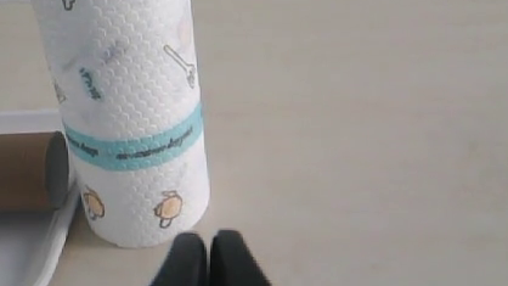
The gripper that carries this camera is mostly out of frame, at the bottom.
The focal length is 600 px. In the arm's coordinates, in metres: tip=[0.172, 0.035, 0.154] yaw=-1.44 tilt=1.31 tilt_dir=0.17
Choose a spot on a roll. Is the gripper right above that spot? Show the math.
Roll: pixel (117, 44)
Where the gripper would land: below the image
Gap right in the image ~ -0.050 m
Gap up in the image ~ 0.179 m
Image right, in the arm's axes = (cos(yaw), sin(yaw)) = (cos(-1.44), sin(-1.44)) = (0.130, -0.991)
Image up, in the arm's axes = (-sin(yaw), cos(yaw)) = (0.991, 0.130)
Move = gap right * image right + gap up * image up = -0.050 * (0.130, -0.991) + 0.179 * (0.991, 0.130) = (0.171, 0.073) m
Goal = tip + move = (0.172, 0.035) + (0.171, 0.073) = (0.343, 0.108) m
Distance to move = sqrt(0.171**2 + 0.073**2) = 0.186 m
Lined up (within 0.02 m)? 0.186 >= 0.02, so no
